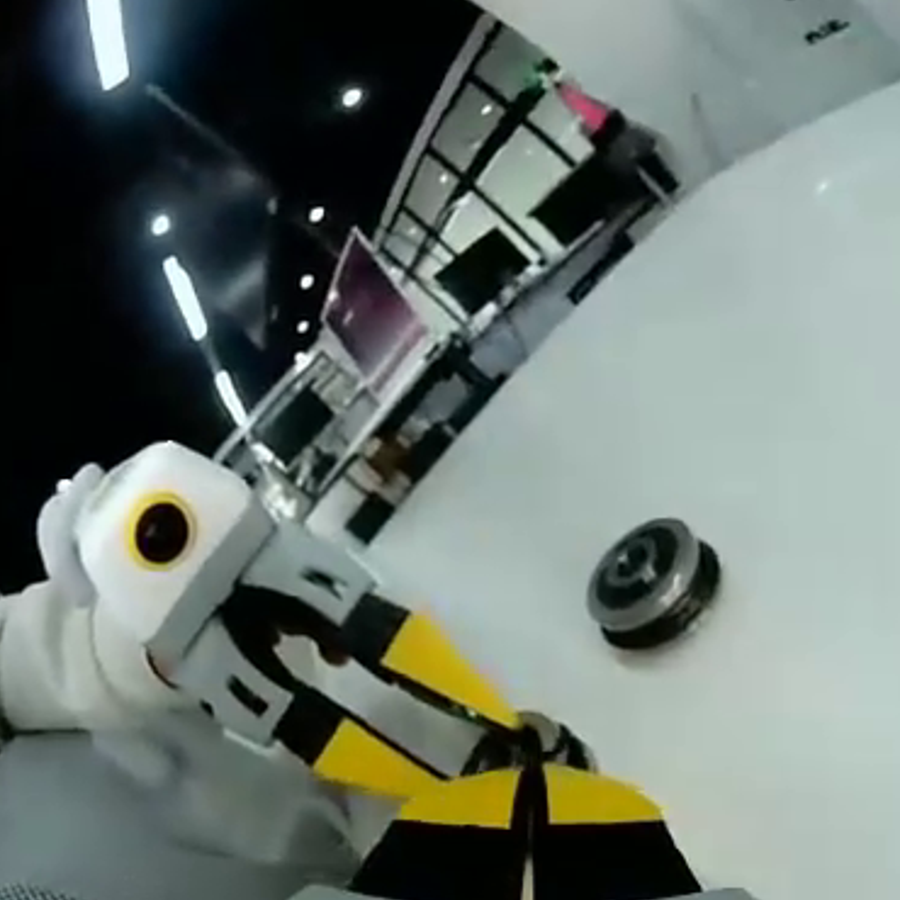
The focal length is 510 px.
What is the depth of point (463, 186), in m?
3.327
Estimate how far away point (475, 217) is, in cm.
356.1
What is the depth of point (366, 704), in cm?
29.5
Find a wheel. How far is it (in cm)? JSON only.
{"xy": [657, 585], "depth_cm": 14.7}
